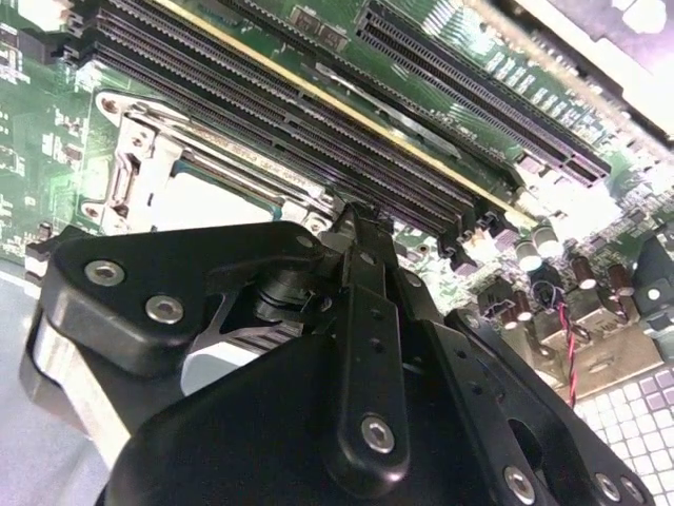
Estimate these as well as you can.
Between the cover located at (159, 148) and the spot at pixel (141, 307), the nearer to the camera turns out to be the spot at pixel (141, 307).
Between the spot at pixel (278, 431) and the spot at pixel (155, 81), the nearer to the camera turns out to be the spot at pixel (278, 431).
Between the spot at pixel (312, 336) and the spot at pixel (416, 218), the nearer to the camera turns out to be the spot at pixel (312, 336).
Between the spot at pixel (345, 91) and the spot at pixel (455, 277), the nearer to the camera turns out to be the spot at pixel (345, 91).
